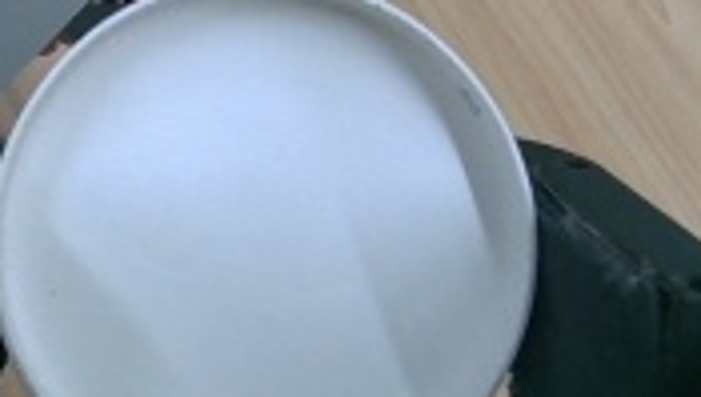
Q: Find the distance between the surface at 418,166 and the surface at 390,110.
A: It's about 0.6 cm.
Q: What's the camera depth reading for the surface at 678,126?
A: 46.3 cm.
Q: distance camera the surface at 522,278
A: Around 9.2 cm.
